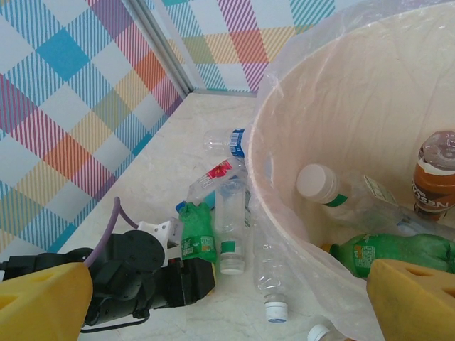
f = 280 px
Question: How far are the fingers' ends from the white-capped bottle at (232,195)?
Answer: 41.3 centimeters

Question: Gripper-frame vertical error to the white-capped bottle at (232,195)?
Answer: 18.9 centimeters down

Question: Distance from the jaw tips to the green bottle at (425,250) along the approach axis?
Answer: 17.4 centimeters

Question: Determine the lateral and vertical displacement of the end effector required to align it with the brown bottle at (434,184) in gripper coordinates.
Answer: 22.8 centimeters right, then 7.5 centimeters down

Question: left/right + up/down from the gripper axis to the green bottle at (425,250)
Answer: 22.5 centimeters right, then 14.6 centimeters down

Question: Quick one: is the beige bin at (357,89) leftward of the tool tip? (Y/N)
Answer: N

